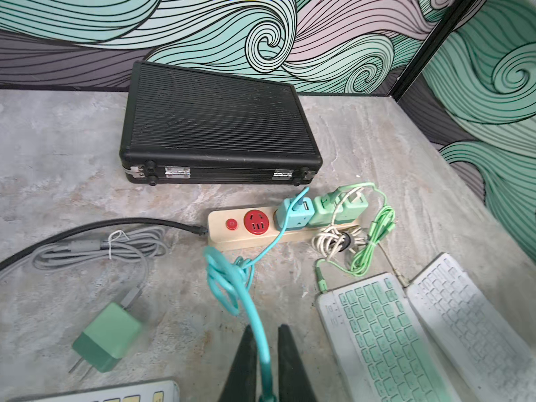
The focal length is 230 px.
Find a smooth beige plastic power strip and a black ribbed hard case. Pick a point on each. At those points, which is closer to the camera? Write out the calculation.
Smooth beige plastic power strip: at (220, 223), depth ≈ 30.5 cm
Black ribbed hard case: at (215, 114), depth ≈ 35.9 cm
Comparison: 30.5 < 35.9
Answer: smooth beige plastic power strip
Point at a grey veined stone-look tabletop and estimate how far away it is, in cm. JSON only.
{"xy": [38, 139], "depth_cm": 32.6}
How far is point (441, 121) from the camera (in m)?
0.651
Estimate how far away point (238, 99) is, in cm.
39.3
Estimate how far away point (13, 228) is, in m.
0.264
